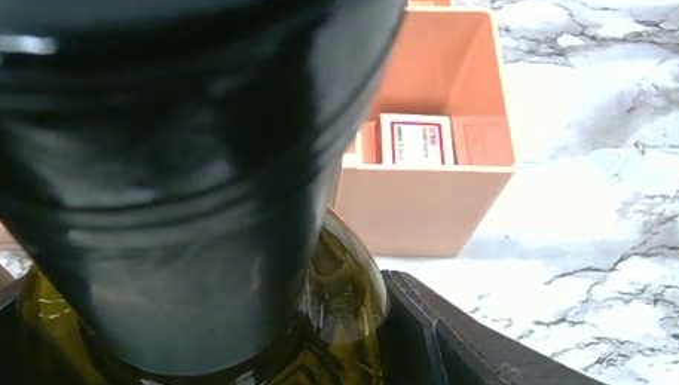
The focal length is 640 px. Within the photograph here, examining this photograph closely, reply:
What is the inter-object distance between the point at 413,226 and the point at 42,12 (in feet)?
0.894

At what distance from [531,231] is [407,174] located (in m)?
0.117

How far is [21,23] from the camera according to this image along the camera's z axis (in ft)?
0.122

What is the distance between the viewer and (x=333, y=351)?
111 mm

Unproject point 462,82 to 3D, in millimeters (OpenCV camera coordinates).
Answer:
(59, -54, 332)

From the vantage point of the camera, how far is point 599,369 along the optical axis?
0.318 m

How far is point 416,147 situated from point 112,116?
0.310 m

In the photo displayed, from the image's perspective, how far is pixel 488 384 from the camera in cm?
8.7

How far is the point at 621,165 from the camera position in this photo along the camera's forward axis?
14.67 inches

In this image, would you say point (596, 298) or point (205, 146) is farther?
point (596, 298)

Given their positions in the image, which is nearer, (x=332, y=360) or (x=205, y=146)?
(x=205, y=146)

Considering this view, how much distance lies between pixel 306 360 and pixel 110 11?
8.1 cm

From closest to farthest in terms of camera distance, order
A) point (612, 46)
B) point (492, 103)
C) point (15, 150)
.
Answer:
point (15, 150) < point (492, 103) < point (612, 46)

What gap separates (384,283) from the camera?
133 mm

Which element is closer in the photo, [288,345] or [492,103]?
[288,345]

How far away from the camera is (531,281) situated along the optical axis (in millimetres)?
335

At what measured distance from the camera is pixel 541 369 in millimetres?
94

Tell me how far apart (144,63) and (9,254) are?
315mm

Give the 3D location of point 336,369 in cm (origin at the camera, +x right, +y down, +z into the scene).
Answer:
(-0.1, 3.0, 11.1)

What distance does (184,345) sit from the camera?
8.0 centimetres

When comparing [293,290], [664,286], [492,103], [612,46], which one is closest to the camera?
[293,290]

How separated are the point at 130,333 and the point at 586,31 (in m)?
0.398

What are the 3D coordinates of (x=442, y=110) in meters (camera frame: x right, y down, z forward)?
(0.054, -0.044, 0.361)
